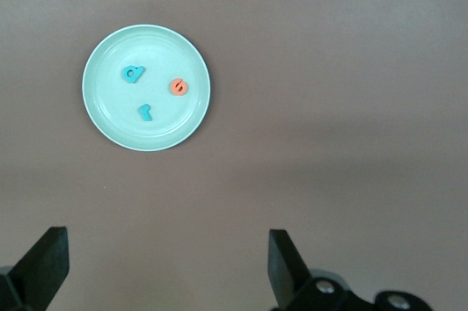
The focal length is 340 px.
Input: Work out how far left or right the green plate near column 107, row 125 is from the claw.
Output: Left by 124 mm
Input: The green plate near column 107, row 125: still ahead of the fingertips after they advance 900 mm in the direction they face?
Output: No
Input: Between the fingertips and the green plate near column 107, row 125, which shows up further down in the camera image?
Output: The fingertips
